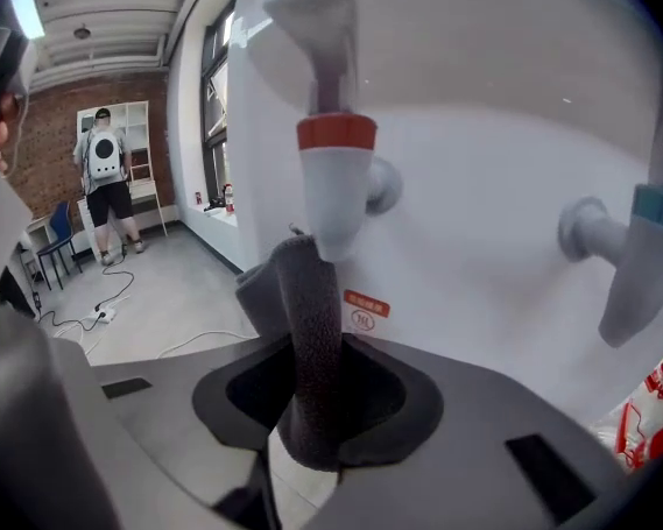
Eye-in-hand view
Query: Tell me which of pixel 160,270 and pixel 303,283 is more distant from the lens.
A: pixel 160,270
B: pixel 303,283
Result: A
Query: Distance of pixel 185,181 relative to pixel 303,283?
A: 401.5 cm
B: 230.2 cm
Result: B
Query: When you look at this picture and think about how far things are from the camera, which would you say is nearer, pixel 475,324 or pixel 389,334?
A: pixel 389,334
B: pixel 475,324
Result: B
Query: Could you estimate how far pixel 382,311 is from the camera?
A: 6.3 cm
B: 3.3 cm
C: 12.1 cm
Result: C
Query: Which is nearest the camera out of pixel 212,186 and pixel 185,181?
A: pixel 212,186
B: pixel 185,181
Result: B
Query: Report the point-to-point distance between pixel 382,311 and pixel 160,270.
A: 436.2 cm
B: 184.9 cm
C: 284.0 cm
D: 670.1 cm
Result: B
Query: Please compute the straight-line distance between pixel 212,186 and pixel 389,334.
A: 32.4 cm
B: 122.2 cm
C: 237.1 cm
D: 62.9 cm
Result: C
